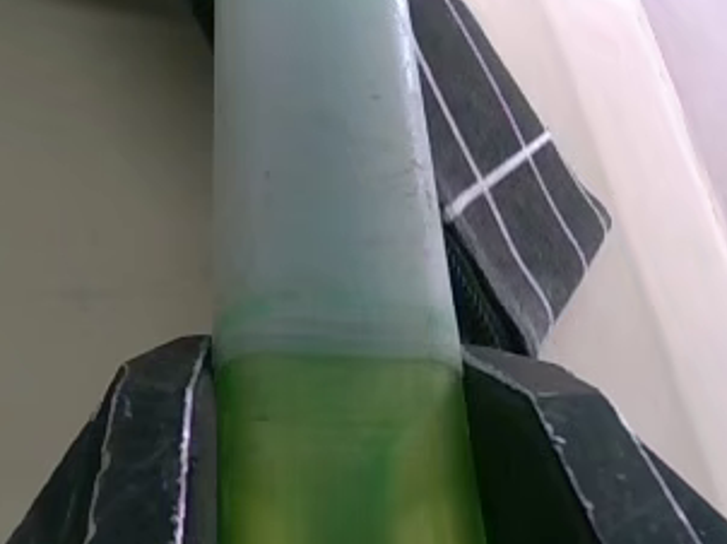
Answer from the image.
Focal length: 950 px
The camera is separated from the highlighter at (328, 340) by 93 mm.
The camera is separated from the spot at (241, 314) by 94 mm.
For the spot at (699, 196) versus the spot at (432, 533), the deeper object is the spot at (699, 196).
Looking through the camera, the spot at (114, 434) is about 74 mm away.
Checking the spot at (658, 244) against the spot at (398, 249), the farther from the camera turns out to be the spot at (658, 244).
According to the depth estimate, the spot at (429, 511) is 87 mm from the camera.
